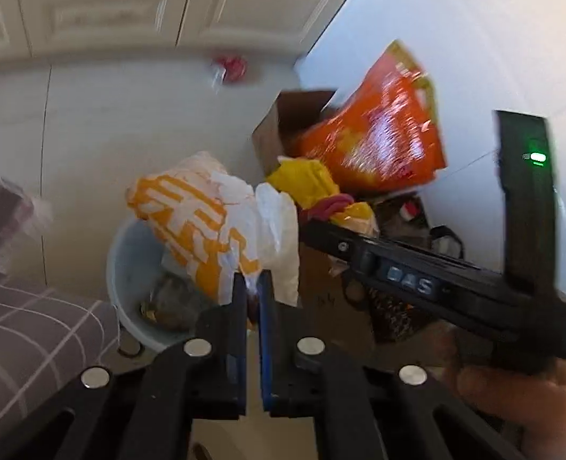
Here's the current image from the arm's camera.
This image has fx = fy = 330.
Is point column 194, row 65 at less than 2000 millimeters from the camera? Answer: yes
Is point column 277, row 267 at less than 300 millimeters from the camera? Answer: yes
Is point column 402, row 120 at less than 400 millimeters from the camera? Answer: no
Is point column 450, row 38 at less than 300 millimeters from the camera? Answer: no
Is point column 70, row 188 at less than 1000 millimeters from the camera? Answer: yes
